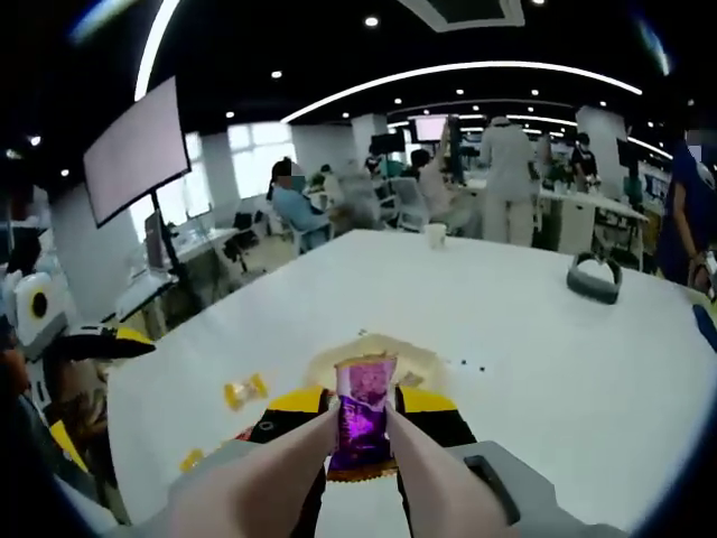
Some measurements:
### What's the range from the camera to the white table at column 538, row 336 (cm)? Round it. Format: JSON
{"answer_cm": 34}

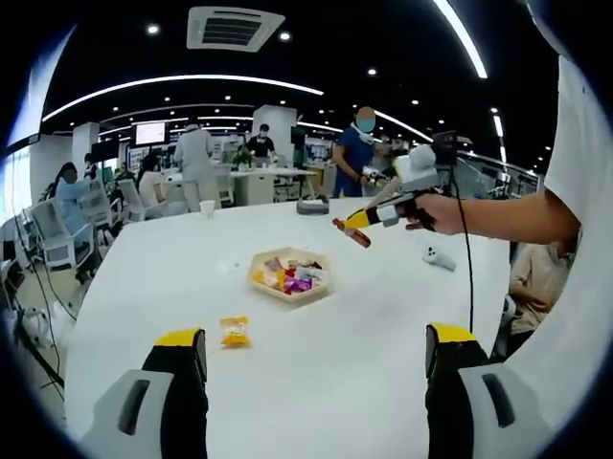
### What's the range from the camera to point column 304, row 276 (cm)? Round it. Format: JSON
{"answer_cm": 47}

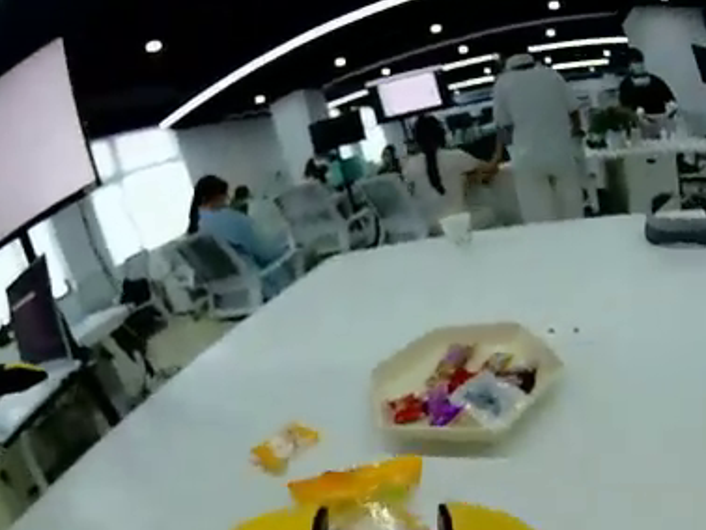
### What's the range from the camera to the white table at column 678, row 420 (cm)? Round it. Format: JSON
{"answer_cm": 24}

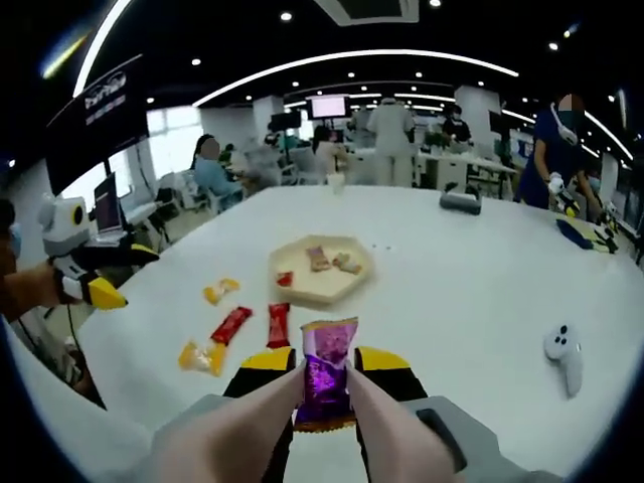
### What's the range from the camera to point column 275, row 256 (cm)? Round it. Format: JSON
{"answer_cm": 45}

